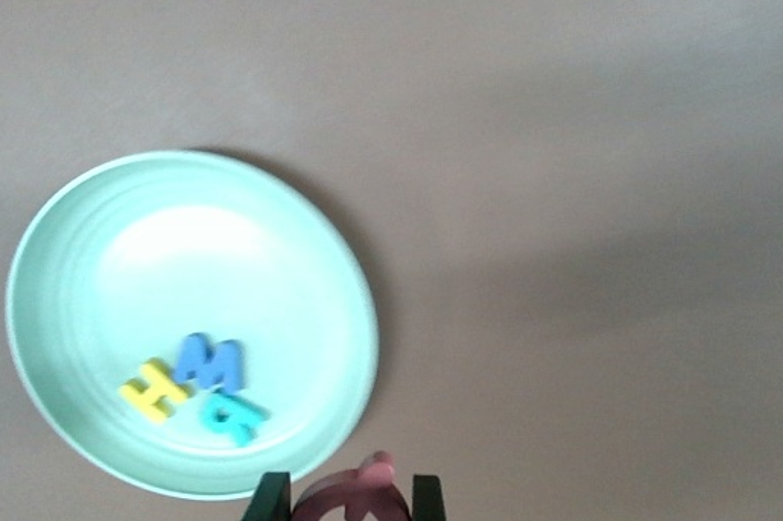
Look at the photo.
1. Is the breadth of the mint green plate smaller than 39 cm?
yes
